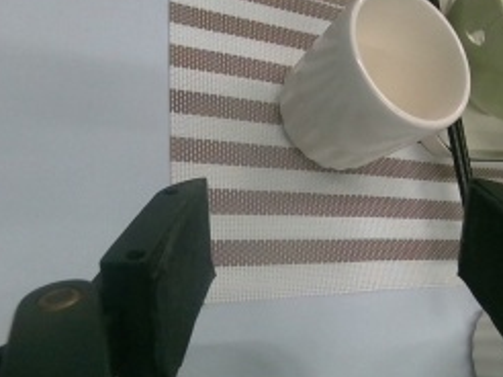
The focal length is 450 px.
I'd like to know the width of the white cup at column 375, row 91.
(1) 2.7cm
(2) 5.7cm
2
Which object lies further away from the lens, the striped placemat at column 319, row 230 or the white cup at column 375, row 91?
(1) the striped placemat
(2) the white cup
1
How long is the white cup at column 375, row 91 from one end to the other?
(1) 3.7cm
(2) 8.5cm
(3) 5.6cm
2
